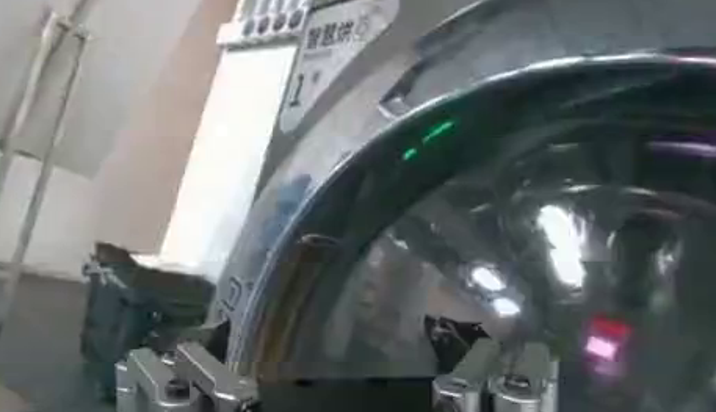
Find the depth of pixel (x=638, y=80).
Pixel (x=638, y=80) sits about 27.4 centimetres away.
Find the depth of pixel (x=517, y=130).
Pixel (x=517, y=130) sits about 32.9 centimetres away.
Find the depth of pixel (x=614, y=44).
Pixel (x=614, y=44) sits about 27.4 centimetres away.
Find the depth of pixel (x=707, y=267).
Pixel (x=707, y=267) sits about 28.7 centimetres away.
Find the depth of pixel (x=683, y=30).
Pixel (x=683, y=30) sits about 25.7 centimetres away.
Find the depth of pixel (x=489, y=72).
Pixel (x=489, y=72) sits about 31.5 centimetres away.
